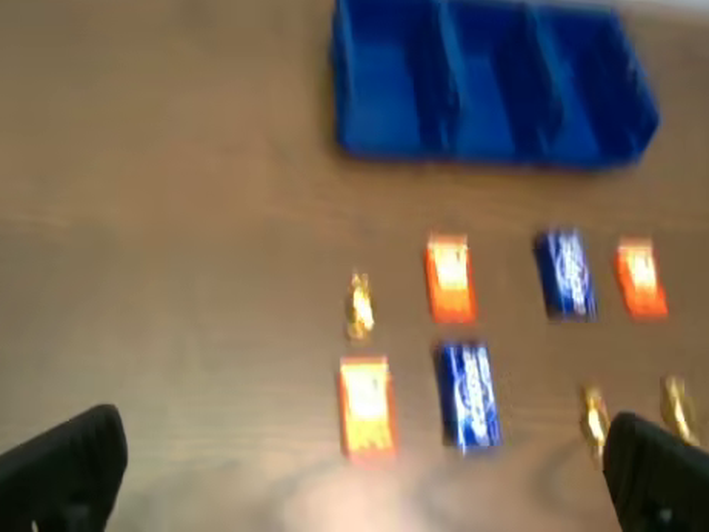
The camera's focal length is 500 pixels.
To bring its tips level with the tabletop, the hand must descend 283 millimeters.
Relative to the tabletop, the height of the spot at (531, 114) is 46 millimeters.
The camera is 383 millimeters above the tabletop.
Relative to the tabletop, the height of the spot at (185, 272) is 0 millimeters.
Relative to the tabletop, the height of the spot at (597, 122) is 27 millimeters.
